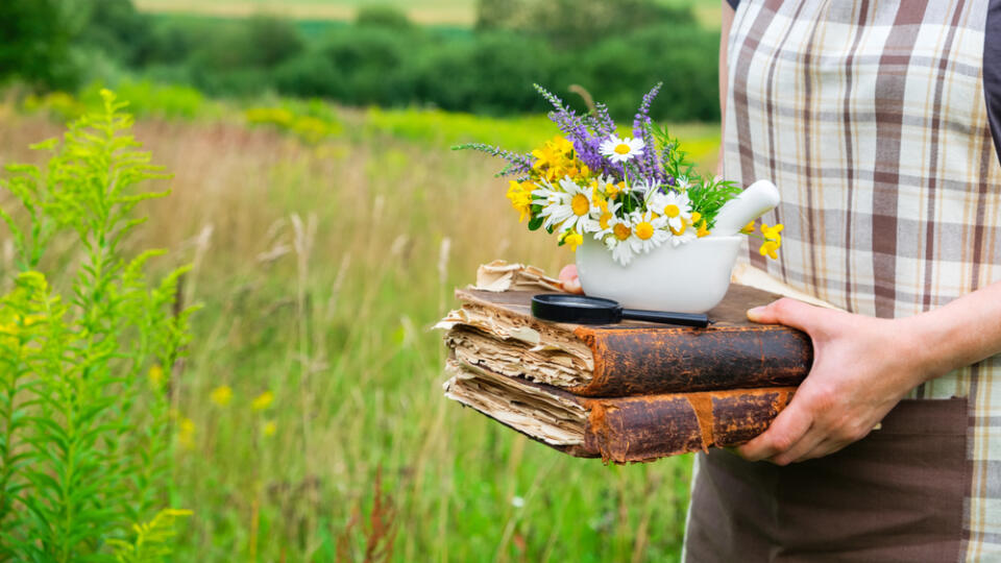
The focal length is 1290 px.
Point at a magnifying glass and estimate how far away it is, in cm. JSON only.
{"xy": [601, 312], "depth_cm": 92.9}
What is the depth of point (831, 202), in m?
1.093
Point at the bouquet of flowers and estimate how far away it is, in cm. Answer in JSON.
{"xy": [615, 185], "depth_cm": 96.8}
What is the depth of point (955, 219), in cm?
103.1
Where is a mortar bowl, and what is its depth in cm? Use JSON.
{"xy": [662, 275], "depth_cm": 97.5}
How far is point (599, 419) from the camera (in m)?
0.904
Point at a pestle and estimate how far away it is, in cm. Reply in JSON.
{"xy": [746, 207], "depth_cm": 98.4}
